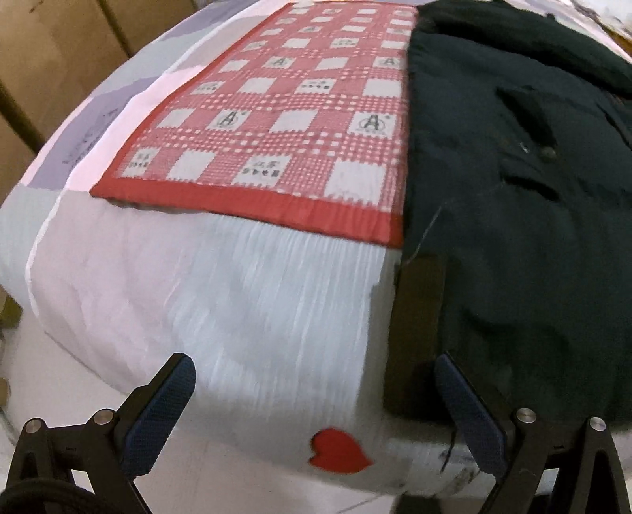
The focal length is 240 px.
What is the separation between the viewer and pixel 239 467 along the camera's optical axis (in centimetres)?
11.1

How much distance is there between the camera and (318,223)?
0.163m

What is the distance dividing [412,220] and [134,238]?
219 millimetres

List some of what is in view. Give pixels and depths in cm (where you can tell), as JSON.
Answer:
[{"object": "red-and-white checked blanket", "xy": [292, 118], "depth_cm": 20.9}, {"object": "white sheet", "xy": [221, 285], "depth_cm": 15.5}, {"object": "coat", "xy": [521, 206]}]

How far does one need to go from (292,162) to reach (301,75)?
159mm

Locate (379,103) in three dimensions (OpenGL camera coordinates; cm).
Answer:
(6.5, 16.1, -20.5)

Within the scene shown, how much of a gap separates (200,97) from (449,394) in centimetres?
37.3

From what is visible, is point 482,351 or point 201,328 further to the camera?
point 201,328

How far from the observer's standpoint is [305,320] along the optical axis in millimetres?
140

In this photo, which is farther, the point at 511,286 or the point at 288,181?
the point at 288,181

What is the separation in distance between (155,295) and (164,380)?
10.2 cm

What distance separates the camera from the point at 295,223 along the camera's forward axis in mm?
165

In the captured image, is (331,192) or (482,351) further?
(331,192)

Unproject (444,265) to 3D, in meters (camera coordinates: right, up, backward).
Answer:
(0.071, 0.000, -0.123)

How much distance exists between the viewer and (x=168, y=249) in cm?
16.8

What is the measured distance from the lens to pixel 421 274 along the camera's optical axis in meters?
0.125

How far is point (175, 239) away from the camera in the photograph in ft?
0.560

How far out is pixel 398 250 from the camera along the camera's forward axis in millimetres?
150
